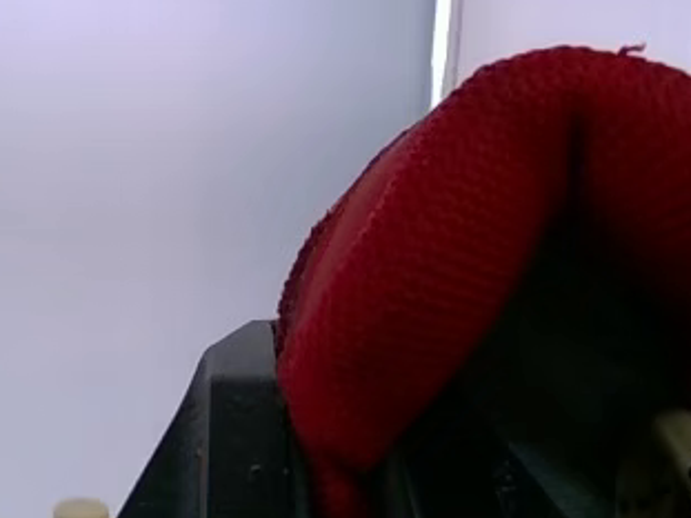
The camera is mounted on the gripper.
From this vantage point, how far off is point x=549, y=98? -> 6.7 cm
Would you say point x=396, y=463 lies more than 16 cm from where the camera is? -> no
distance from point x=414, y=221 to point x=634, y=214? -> 1.8 cm
